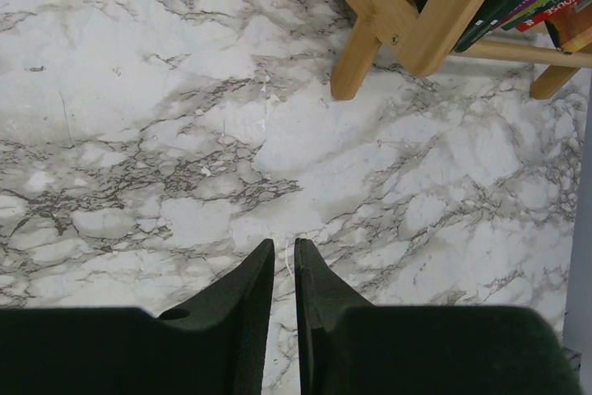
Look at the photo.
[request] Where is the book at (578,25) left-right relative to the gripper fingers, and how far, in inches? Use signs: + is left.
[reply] -11
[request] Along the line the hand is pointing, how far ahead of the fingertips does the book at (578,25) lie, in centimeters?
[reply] 26
